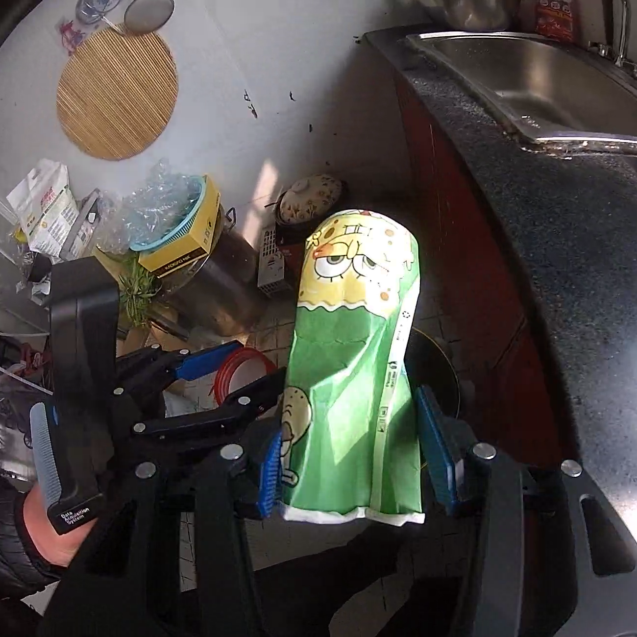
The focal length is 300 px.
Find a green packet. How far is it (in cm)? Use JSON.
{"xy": [350, 450], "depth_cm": 9.9}
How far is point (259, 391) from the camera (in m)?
0.16
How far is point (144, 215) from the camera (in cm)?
62.8
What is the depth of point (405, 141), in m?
0.86
